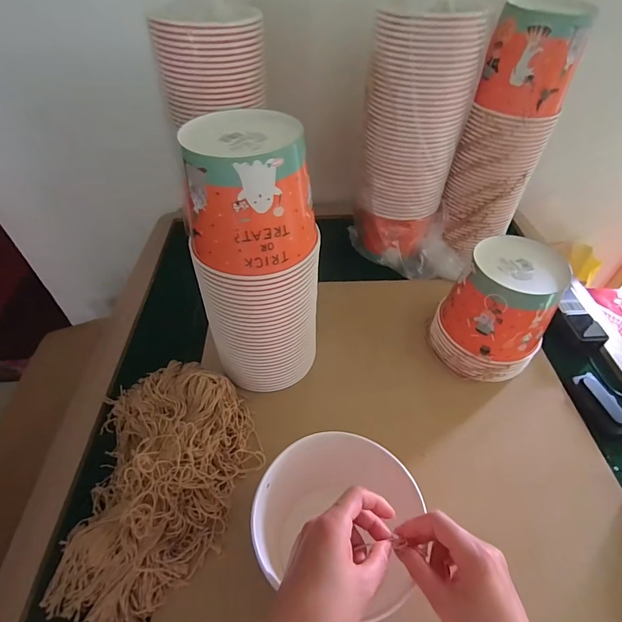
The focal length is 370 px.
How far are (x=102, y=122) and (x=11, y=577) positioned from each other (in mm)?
1114

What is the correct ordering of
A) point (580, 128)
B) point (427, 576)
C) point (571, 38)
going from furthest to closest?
point (580, 128) → point (571, 38) → point (427, 576)

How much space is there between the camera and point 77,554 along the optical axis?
0.419 metres

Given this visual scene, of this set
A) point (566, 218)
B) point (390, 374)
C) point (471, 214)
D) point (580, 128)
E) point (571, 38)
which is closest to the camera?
point (571, 38)

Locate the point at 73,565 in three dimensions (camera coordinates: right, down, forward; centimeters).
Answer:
(-26.5, 28.5, 41.6)

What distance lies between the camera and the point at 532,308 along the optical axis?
1.640ft

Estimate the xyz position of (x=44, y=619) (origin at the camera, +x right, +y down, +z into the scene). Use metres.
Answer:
(-0.295, 0.342, 0.412)

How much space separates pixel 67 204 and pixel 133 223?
203 mm

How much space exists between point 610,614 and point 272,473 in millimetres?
416

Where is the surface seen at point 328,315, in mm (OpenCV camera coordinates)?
(43, 10, 921)

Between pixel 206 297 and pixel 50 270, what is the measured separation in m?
0.882

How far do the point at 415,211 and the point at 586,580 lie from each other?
580 mm

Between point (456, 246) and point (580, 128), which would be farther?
point (580, 128)

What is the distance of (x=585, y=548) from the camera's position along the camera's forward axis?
46.4 cm

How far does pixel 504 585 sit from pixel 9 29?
133.6cm

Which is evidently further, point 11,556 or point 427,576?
point 11,556

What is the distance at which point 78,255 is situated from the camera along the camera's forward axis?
3.814ft

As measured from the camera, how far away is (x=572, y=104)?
1020mm

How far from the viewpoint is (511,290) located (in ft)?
1.614

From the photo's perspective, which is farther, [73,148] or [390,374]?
[73,148]

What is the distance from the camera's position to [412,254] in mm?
760

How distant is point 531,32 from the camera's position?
21.55 inches

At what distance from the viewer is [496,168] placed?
2.209 ft
